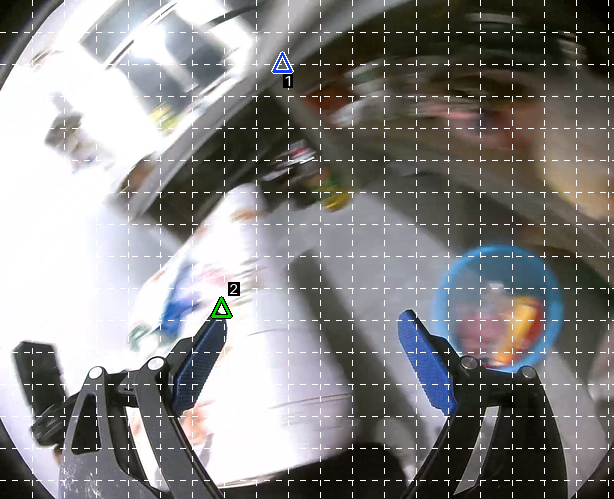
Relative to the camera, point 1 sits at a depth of 50.2 centimeters.
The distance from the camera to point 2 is 31.1 centimeters.
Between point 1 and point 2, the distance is 64.1 centimeters.
